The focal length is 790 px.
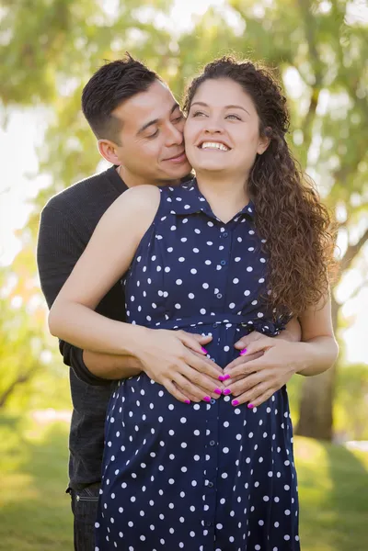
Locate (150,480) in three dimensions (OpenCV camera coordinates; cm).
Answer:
(-9, 53, 204)

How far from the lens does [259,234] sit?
2.16 m

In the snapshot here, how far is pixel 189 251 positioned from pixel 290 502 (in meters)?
0.74

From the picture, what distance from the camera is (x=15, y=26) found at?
935 cm

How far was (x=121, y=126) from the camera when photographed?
270 centimetres

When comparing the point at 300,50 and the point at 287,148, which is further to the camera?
the point at 300,50

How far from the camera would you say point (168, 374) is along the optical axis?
2027 mm

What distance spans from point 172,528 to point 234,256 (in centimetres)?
72

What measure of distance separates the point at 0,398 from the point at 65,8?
19.2ft

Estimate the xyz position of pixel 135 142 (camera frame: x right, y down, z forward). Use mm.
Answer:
(-162, -446, 2646)

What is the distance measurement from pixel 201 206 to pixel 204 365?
441 millimetres

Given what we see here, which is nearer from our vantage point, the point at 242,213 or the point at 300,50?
the point at 242,213

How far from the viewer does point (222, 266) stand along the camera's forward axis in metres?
2.08

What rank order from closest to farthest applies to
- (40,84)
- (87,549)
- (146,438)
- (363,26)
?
(146,438), (87,549), (363,26), (40,84)

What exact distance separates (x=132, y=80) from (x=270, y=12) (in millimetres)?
6420

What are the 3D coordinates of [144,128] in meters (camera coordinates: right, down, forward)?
(-0.13, -0.49, 2.63)

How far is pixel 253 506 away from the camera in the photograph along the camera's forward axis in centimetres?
209

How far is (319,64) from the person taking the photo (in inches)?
328

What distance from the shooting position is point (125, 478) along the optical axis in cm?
207

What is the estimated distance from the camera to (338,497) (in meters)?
6.03

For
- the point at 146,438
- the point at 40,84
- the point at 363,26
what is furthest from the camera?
the point at 40,84

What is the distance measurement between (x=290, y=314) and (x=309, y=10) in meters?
6.49
